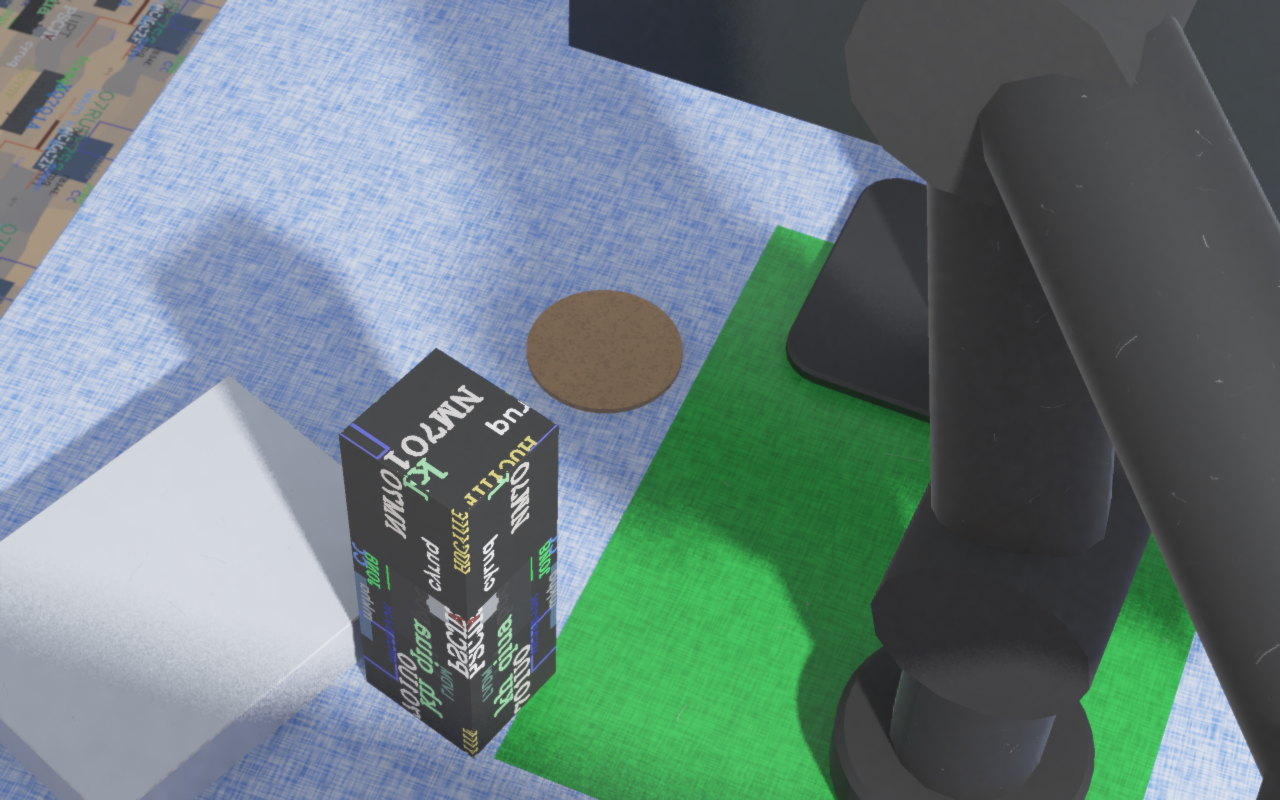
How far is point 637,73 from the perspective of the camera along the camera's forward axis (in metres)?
1.395

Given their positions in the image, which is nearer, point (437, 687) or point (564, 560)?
point (437, 687)

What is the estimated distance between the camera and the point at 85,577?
3.592 feet

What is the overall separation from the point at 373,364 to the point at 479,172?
16.2 centimetres

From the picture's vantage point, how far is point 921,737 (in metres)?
1.017

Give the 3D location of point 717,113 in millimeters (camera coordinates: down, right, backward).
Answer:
(-179, 48, -1375)

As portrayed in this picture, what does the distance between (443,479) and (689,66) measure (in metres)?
0.370

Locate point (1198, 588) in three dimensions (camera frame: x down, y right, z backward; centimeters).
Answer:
(5.5, 16.3, -64.1)

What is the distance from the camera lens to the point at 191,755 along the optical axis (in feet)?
3.395

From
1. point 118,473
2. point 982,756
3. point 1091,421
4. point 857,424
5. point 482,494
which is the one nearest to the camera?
point 1091,421

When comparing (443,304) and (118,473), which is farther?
(443,304)

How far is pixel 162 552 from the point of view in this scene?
3.629 ft

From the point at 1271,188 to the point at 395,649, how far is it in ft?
1.621

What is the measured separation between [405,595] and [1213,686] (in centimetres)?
41.9

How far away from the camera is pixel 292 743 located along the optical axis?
1082 mm

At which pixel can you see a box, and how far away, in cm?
(454, 548), 94.6 cm

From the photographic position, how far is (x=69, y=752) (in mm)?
1033

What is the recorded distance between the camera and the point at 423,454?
0.943 metres
